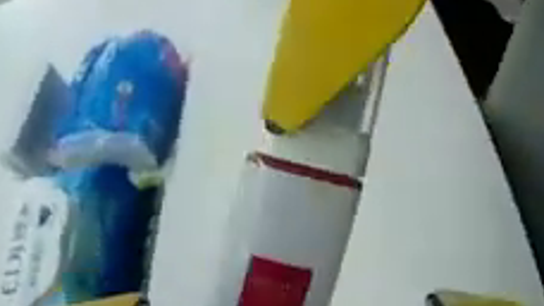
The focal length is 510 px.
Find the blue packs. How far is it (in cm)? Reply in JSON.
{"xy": [115, 113], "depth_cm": 39.8}
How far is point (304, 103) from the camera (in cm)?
10.6
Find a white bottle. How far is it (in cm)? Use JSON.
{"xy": [263, 304], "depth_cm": 10.6}
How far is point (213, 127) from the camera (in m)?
0.427
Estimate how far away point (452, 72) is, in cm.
38.5
